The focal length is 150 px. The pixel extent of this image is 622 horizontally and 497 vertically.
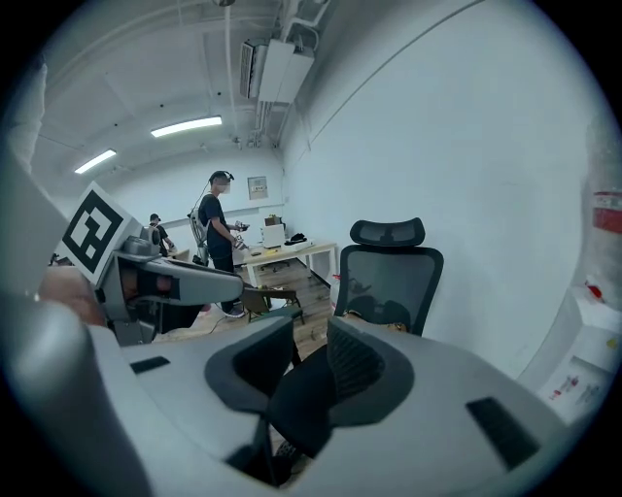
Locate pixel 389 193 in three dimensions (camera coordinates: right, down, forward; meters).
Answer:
(0.532, -0.363, 0.899)

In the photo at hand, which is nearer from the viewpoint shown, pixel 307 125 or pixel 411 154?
pixel 411 154

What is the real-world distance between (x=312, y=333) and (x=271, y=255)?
33.01 inches

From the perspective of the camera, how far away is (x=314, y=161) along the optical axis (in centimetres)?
182.4

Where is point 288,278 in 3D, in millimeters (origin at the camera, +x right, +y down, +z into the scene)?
(-413, 563, 2583)

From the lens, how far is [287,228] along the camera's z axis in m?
3.641

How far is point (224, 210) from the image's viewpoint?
3.150 metres

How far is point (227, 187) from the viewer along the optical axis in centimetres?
148.4

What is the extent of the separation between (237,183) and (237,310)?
112.96 inches

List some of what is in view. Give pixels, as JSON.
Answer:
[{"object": "office chair", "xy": [297, 402]}, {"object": "ceiling tubes", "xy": [185, 127]}]

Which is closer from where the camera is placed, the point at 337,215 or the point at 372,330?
the point at 372,330

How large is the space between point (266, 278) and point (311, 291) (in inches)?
42.49

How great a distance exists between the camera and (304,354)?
40.76 inches

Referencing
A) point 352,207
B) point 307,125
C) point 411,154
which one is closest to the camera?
point 411,154

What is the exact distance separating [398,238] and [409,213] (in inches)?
11.96

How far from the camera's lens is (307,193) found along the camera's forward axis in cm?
221.3

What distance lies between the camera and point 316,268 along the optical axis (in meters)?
2.387

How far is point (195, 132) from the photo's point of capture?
2.001 m
